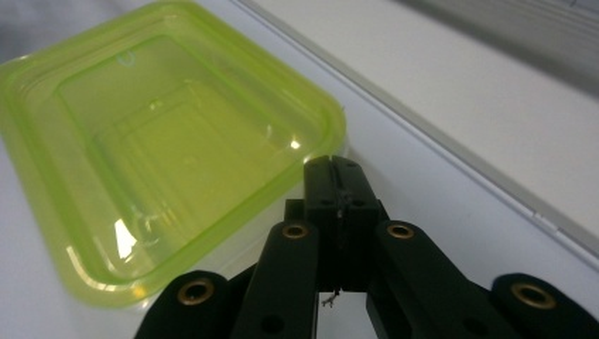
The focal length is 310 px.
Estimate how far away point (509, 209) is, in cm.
14.7
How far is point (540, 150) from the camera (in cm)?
14.8
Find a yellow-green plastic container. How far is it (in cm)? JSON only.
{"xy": [165, 127], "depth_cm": 19.1}
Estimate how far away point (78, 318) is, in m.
0.130
